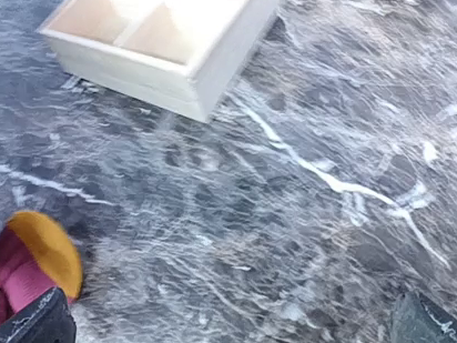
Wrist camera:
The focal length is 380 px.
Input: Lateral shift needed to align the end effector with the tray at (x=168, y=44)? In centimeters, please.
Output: left: 6 cm
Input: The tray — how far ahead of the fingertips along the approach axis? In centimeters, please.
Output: 25 cm
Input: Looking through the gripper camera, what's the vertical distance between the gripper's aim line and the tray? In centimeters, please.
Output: up: 1 cm
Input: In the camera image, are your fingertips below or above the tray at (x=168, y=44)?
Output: below
